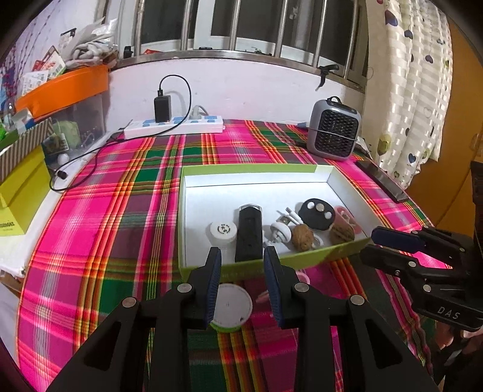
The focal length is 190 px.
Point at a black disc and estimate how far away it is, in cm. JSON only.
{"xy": [317, 213], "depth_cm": 21.9}
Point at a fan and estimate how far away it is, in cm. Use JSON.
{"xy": [334, 134], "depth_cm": 34.8}
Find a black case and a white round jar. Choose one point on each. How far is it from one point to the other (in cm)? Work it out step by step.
Black case: pixel (249, 234), depth ≈ 17.9 cm
White round jar: pixel (223, 231), depth ≈ 18.1 cm
Offset across the image ≈ 2.5 cm
Depth offset = 18.1 − 17.9 = 0.2 cm
Straight-line distance = √(offset across the image² + depth offset²) = √(2.5² + 0.2²) = 2.5 cm
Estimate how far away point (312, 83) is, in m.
0.490
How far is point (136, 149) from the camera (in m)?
0.346
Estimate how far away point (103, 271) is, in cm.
14.5
